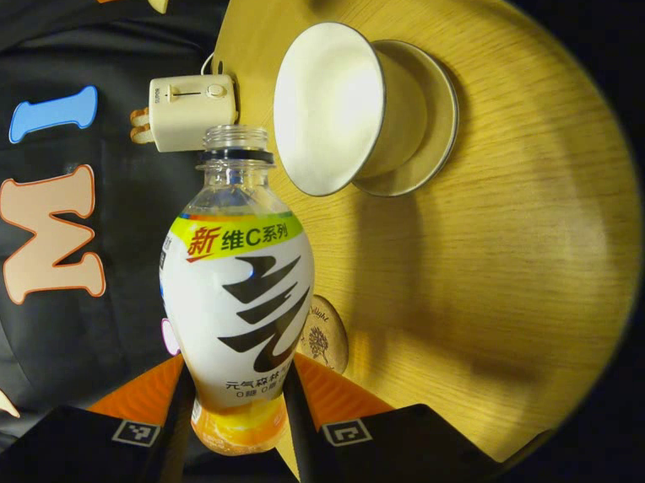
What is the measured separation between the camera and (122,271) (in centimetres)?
55.8

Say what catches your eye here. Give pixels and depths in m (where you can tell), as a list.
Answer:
- cup (329, 107)
- uncapped bottle (238, 306): 0.076 m

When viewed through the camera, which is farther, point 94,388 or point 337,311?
point 94,388

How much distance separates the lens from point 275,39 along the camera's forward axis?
0.256 metres

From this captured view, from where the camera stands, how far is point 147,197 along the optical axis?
0.589 metres

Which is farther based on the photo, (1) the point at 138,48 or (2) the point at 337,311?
(1) the point at 138,48

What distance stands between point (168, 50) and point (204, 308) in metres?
0.938

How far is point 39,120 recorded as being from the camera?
383mm

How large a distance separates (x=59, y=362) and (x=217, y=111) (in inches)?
34.73

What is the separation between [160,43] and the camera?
0.513 m

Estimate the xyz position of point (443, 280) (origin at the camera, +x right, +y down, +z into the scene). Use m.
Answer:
(0.067, 0.023, 0.136)

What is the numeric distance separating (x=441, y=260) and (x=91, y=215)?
0.763 metres

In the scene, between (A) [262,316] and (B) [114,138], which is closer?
(A) [262,316]

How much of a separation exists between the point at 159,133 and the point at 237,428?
1.713 ft

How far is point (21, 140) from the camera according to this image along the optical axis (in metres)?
0.361

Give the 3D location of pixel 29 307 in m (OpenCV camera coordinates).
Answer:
(-0.794, 0.227, 0.397)

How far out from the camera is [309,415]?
7.8 centimetres

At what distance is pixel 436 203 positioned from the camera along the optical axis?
0.134 metres
